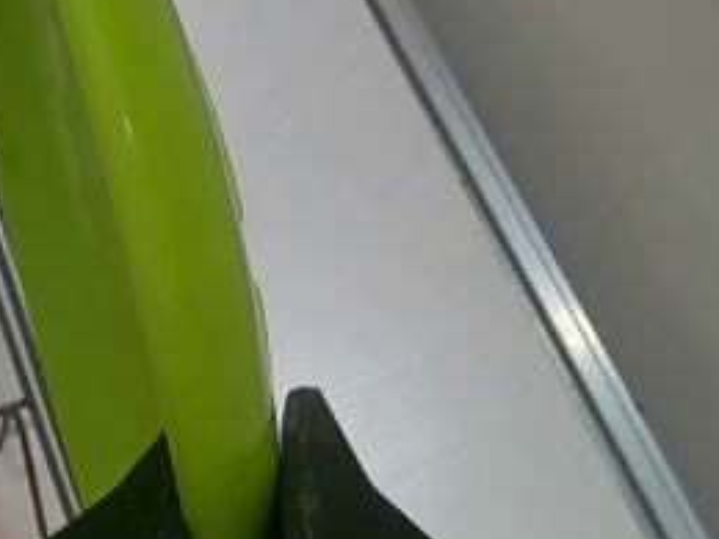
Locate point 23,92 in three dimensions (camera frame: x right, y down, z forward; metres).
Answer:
(-0.063, -0.033, 0.200)

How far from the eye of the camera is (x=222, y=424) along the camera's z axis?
0.10 m

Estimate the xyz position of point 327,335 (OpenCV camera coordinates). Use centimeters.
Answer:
(-1.3, 2.6, 43.4)

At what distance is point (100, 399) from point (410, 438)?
23.6 cm

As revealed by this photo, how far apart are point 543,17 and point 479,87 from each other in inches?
2.26

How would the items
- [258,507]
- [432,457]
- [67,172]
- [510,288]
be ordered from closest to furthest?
1. [258,507]
2. [67,172]
3. [432,457]
4. [510,288]

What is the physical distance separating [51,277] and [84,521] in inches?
4.75

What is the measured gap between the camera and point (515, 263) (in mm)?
471

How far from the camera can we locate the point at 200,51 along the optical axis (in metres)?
0.47

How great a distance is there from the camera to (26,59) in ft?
0.65

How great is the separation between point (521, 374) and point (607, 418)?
0.133ft

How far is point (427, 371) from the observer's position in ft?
1.43

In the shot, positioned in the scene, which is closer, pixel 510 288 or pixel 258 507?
pixel 258 507

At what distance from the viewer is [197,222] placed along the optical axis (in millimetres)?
103

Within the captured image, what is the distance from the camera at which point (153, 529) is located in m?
0.10

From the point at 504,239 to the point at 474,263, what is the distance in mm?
27

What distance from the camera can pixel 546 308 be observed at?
46.4 centimetres

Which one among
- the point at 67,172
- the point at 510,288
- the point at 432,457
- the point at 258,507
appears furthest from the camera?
the point at 510,288

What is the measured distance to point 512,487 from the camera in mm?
426

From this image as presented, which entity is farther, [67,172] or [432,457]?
[432,457]

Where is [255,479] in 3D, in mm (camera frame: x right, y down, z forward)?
(-10, 20, 106)

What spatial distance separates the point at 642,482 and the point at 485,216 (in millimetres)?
128
